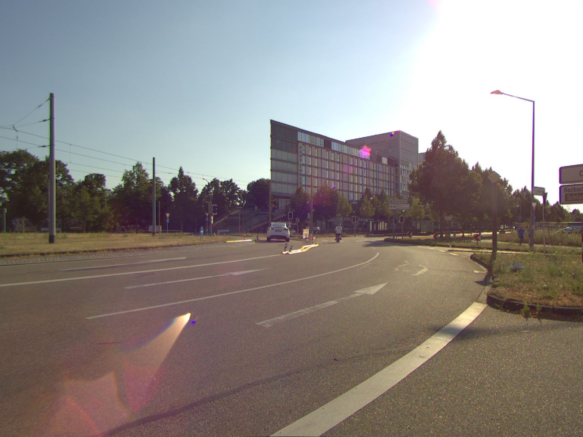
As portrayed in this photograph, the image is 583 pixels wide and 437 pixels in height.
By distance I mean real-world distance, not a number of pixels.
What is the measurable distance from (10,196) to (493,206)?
94.8 m

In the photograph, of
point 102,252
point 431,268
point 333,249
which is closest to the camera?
point 431,268

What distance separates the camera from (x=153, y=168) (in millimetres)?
40912

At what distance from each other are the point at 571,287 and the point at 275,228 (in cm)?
2306

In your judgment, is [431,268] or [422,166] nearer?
[431,268]

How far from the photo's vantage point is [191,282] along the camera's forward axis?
851cm

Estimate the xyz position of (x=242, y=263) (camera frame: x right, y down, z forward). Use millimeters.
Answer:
(-1675, 1478, 12168)

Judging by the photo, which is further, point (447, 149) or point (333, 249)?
point (447, 149)

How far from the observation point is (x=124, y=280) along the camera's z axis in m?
8.56

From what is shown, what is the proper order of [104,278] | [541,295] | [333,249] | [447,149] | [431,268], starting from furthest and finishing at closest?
[447,149]
[333,249]
[431,268]
[104,278]
[541,295]

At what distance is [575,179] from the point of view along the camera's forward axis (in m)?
9.13

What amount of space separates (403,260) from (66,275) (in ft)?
37.4

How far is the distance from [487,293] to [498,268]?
14.0ft

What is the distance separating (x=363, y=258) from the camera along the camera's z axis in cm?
1460

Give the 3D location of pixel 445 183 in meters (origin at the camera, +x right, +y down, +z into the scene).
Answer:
(21.59, -4.74, 50.49)

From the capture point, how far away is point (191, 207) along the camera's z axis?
223 ft

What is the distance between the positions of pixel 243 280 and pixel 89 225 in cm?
8241

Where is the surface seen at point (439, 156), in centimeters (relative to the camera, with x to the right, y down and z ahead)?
(2062, -829, 4983)

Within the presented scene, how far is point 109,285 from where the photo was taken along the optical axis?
806 cm

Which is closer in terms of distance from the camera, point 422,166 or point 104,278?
point 104,278

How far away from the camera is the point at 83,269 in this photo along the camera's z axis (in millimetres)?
10505

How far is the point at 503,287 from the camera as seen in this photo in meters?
7.40

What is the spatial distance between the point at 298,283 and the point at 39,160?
84.8 m
